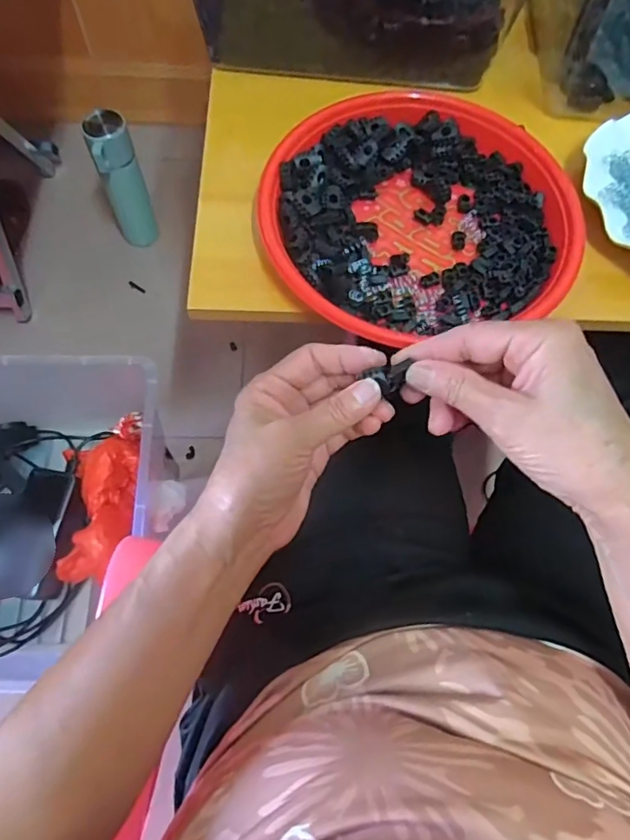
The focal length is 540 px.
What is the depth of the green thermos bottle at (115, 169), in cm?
90.4
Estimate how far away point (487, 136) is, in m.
0.41
